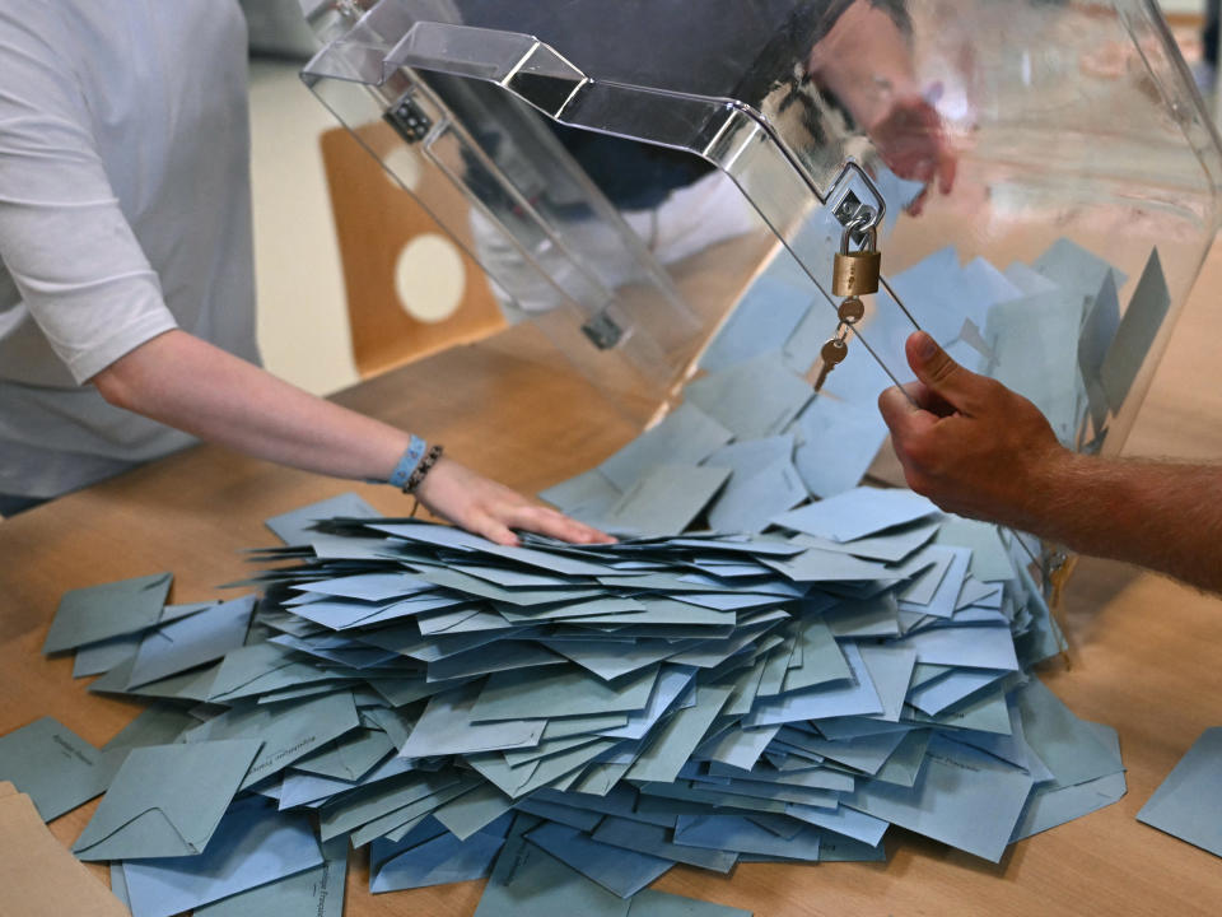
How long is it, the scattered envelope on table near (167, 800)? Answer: 14.6 cm
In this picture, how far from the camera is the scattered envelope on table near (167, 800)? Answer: 104.8 cm
